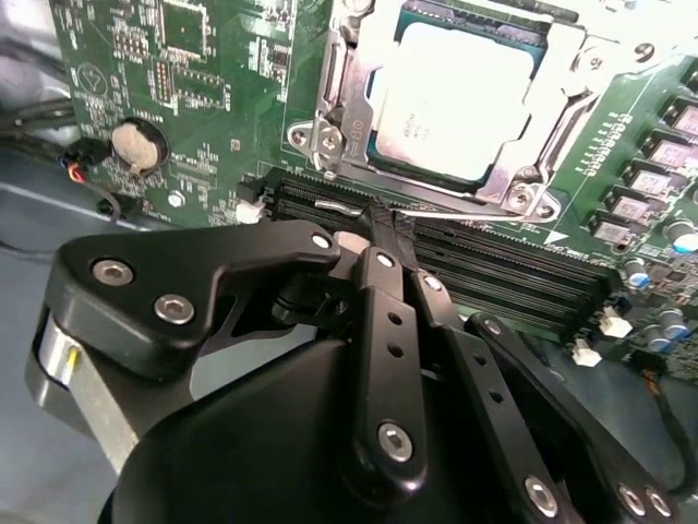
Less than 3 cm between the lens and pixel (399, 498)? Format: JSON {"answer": false}
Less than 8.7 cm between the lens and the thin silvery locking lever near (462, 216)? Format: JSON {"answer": false}
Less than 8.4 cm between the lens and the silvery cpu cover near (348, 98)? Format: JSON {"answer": false}
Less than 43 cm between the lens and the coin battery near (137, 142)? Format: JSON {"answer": true}
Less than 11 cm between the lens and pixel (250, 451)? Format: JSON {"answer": true}
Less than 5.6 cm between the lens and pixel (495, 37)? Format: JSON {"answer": false}
